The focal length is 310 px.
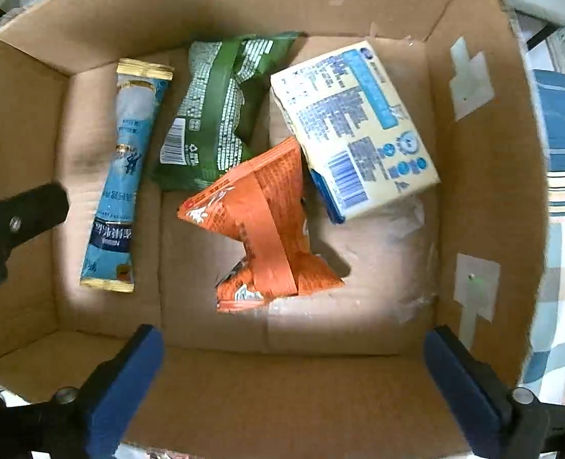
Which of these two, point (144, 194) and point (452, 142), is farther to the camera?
point (144, 194)

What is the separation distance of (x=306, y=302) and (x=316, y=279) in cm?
3.4

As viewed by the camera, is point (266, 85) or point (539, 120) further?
point (266, 85)

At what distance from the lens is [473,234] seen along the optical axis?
0.151 meters

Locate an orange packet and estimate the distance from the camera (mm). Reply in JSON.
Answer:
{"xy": [265, 228], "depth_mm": 152}

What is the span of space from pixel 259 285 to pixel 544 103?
275 millimetres

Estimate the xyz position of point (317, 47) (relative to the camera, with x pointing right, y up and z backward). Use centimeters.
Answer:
(2.4, 13.2, -19.9)

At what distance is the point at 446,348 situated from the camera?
8.5 centimetres

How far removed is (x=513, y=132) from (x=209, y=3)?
0.619ft

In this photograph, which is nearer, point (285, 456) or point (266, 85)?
point (285, 456)

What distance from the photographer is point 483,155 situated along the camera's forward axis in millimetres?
138

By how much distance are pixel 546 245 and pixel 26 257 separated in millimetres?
333

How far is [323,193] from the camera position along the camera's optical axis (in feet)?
0.560

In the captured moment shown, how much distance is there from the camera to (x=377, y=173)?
0.505 feet

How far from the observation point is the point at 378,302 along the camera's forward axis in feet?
0.656

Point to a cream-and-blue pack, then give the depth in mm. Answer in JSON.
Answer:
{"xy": [357, 131], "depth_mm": 153}

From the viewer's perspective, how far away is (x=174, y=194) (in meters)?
0.215

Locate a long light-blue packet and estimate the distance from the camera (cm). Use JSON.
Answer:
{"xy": [125, 177], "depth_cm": 19.3}

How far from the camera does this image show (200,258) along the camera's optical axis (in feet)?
0.698

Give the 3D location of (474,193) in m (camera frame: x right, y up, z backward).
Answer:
(0.105, 0.021, -0.149)

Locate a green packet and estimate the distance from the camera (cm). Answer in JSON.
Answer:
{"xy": [214, 106], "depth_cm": 16.2}
